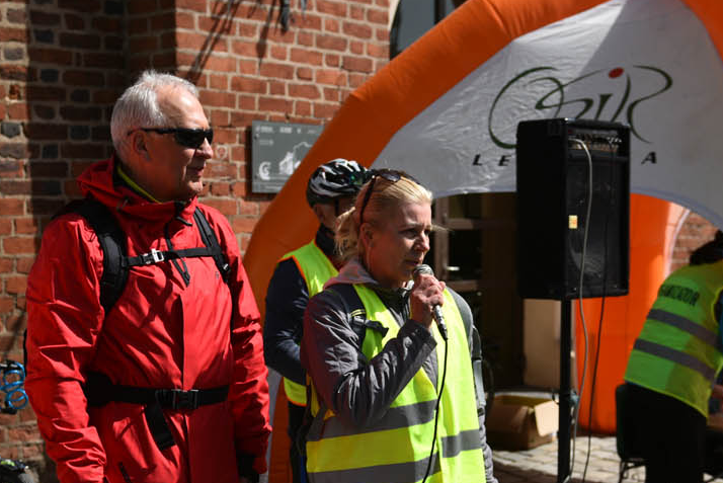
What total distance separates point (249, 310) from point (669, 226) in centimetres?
632

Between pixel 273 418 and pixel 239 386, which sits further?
pixel 273 418

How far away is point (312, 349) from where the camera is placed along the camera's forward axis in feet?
10.2

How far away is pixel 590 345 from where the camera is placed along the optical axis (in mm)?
9295

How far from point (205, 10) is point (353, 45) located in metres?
1.21

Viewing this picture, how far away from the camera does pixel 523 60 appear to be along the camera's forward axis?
6077mm

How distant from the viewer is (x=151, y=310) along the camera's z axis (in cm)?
308

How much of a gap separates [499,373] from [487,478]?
7647mm

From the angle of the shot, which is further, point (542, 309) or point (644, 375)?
point (542, 309)

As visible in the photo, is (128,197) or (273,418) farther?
(273,418)

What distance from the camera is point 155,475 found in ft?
9.88

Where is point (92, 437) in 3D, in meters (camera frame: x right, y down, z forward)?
(-0.66, 0.48, 2.91)

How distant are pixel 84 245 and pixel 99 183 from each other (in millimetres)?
204

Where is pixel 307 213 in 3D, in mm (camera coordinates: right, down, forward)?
(-281, -143, 6269)

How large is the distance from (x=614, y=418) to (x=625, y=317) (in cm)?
107

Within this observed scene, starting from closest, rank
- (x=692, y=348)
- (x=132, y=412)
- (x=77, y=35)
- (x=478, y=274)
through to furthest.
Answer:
(x=132, y=412) < (x=692, y=348) < (x=77, y=35) < (x=478, y=274)

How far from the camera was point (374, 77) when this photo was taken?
20.2 ft

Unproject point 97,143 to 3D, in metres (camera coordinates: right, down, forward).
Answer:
(-1.62, -0.60, 7.48)

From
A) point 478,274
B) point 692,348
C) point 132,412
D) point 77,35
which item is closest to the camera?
point 132,412

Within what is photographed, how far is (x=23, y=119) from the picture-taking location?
23.4 feet

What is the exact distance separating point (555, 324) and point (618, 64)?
4.82m

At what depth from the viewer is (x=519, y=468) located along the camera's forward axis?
8.27 metres

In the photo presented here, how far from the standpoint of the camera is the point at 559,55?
19.8 feet
